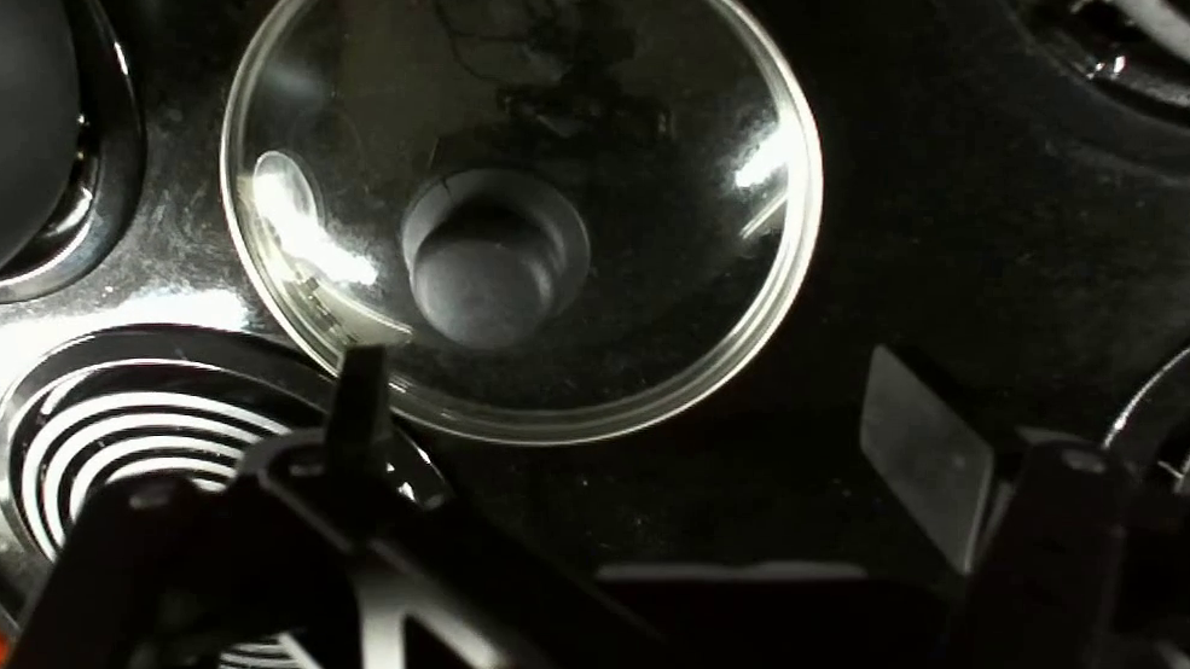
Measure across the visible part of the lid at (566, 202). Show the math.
Physical size ≈ 19.9 cm
Edge pixels: (269, 15), (771, 331)
Size in pixels = √((771 - 269)² + (331 - 15)²) = 593 px
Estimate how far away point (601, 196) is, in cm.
29.9
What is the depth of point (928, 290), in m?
0.298
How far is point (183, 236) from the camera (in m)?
0.337
